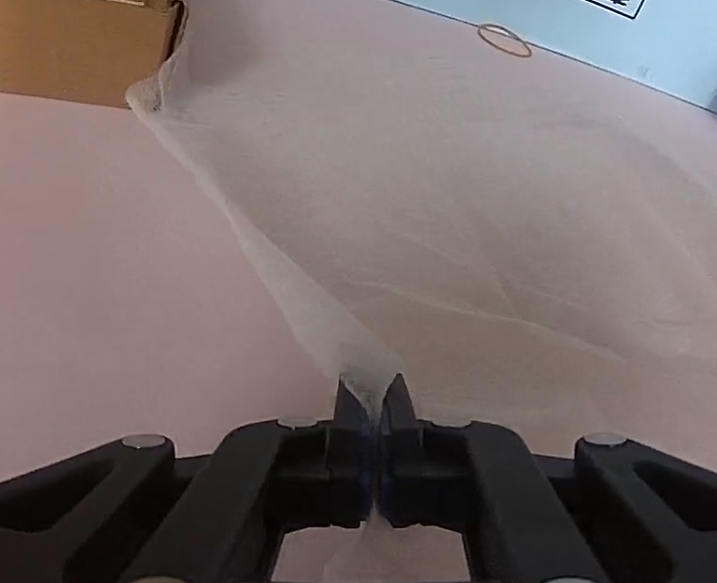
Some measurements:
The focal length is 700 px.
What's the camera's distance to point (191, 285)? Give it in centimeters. about 21.9 cm
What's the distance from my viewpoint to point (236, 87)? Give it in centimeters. about 31.9 cm
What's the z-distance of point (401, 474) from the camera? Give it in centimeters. about 10.3 cm
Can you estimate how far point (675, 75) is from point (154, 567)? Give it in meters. about 0.614 m
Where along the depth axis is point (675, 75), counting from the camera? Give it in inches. about 21.9 in
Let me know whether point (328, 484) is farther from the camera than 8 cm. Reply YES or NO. YES
